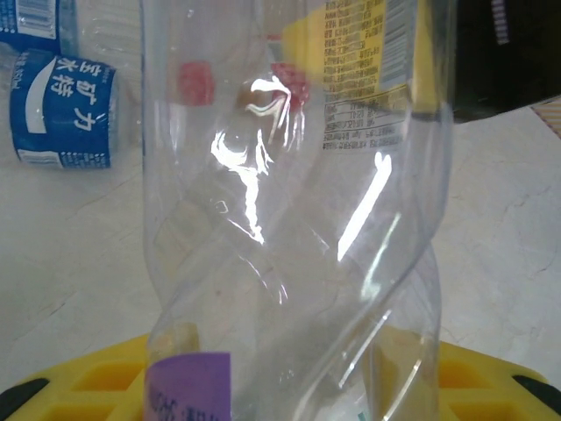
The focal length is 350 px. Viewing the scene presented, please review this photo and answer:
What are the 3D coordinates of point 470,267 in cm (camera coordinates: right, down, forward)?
(17.6, 5.0, 30.8)

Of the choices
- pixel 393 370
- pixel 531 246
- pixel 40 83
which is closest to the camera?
pixel 393 370

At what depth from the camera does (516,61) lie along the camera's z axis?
126mm

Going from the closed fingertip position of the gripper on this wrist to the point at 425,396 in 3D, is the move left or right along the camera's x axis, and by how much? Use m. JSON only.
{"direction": "right", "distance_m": 0.024}

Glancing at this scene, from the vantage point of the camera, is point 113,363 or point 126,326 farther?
point 126,326

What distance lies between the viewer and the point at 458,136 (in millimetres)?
390

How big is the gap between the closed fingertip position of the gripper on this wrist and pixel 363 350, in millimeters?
23

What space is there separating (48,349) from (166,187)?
4.58 inches

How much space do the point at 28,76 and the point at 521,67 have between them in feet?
0.732

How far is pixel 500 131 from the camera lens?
1.403 ft

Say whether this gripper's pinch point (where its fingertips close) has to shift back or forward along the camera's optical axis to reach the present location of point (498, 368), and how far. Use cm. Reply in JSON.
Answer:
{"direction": "back", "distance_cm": 2.8}

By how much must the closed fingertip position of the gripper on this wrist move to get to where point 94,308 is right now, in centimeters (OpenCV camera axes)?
(-10.4, 2.0, 10.1)

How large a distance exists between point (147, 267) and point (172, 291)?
0.070 feet

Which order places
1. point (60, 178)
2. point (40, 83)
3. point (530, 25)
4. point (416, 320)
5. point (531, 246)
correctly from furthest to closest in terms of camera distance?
1. point (531, 246)
2. point (416, 320)
3. point (60, 178)
4. point (40, 83)
5. point (530, 25)

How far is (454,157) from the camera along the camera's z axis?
371 millimetres

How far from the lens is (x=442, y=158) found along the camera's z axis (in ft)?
1.188

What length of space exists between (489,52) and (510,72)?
0.46 inches

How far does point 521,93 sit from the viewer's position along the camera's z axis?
128mm

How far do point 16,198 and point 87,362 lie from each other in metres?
0.184

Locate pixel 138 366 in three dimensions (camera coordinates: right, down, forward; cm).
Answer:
(-2.8, 3.1, 6.9)

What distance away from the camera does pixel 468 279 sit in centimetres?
30.1

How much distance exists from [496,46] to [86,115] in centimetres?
19.3

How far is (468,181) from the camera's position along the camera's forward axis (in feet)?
1.182

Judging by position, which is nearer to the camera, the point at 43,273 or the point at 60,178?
the point at 43,273

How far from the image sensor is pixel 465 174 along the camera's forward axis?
36.5 centimetres

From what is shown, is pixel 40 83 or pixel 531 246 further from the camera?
pixel 531 246

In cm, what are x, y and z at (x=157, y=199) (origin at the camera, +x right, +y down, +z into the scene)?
(-8.0, -0.8, 23.4)
